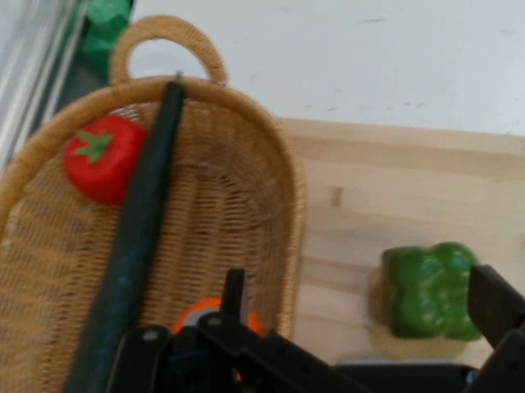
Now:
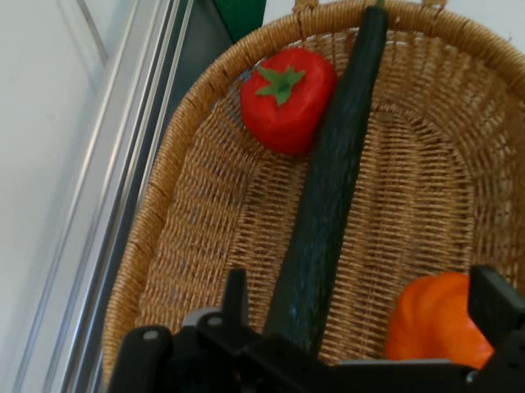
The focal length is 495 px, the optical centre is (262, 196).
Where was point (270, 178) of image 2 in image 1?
[103, 227]
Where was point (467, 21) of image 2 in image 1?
[242, 96]
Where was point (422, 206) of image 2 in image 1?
[222, 246]
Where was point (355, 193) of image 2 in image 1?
[169, 237]
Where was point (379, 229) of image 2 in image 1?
[187, 267]
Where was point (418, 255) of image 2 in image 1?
[216, 287]
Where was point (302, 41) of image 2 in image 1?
[125, 109]
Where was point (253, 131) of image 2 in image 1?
[76, 185]
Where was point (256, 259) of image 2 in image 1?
[83, 299]
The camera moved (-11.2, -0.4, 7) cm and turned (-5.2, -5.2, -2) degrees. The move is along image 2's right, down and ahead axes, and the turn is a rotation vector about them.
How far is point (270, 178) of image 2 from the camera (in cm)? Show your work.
Same point in image 1: (103, 227)
Lens distortion: small
Without the rotation = (103, 227) rotated by (5.2, 5.2, 2) degrees = (151, 177)
Shift in x = 151 − 270 = -119 px
Pixels from centre = 151 − 262 = -111 px
Depth = (focal length × move right − pixels from centre × move ahead) / shift = (495 × (-11.2) − (-111) × 7) / (-119) = (-5544 − (-777)) / (-119) = -4767 / (-119) = 40.1 cm
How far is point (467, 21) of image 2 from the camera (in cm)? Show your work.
Same point in image 1: (242, 96)
Lens distortion: small
Without the rotation = (242, 96) rotated by (5.2, 5.2, 2) degrees = (291, 48)
Shift in x = 291 − 467 = -176 px
Pixels from centre = 291 − 262 = 29 px
Depth = (focal length × move right − pixels from centre × move ahead) / shift = (495 × (-11.2) − 29 × 7) / (-176) = (-5544 − 203) / (-176) = -5747 / (-176) = 32.7 cm
